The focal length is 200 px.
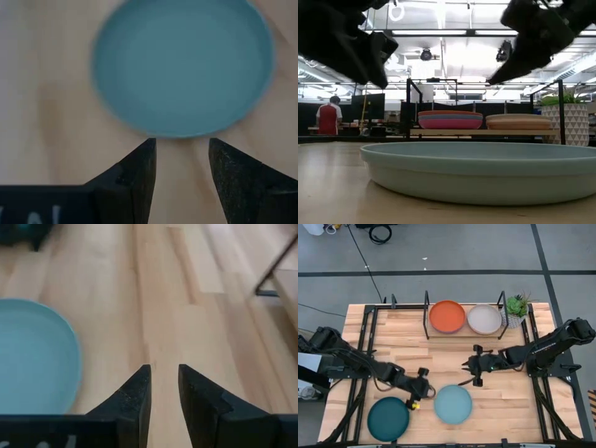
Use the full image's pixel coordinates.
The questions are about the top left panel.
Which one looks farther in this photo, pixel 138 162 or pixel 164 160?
pixel 164 160

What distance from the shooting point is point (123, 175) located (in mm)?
67

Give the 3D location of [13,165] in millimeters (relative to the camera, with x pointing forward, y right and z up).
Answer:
(216, -137, -55)

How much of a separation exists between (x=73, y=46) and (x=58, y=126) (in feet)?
0.34

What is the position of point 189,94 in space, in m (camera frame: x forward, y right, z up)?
(0.210, 0.043, 0.019)

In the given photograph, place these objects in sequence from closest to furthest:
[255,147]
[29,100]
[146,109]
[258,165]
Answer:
[258,165]
[255,147]
[146,109]
[29,100]

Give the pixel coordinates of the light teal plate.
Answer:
(182, 64)

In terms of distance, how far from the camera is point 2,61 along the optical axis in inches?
10.66

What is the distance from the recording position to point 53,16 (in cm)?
28.6

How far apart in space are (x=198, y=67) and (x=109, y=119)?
0.11 m

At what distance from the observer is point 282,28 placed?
0.22 metres

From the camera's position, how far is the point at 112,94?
21.8 centimetres

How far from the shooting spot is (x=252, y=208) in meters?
0.06

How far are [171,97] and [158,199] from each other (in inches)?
3.98

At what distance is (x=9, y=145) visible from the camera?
22.5cm

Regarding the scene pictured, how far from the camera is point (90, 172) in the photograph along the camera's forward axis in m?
0.20

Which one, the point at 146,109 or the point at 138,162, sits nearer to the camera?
the point at 138,162

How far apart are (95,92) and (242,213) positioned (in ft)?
0.59
